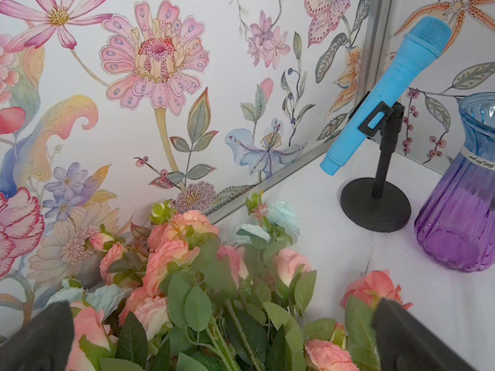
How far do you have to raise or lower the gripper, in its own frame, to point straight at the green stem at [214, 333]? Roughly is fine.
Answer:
down by 23 cm
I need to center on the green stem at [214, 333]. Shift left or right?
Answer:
left
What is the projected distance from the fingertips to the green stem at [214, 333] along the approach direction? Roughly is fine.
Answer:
about 15 cm
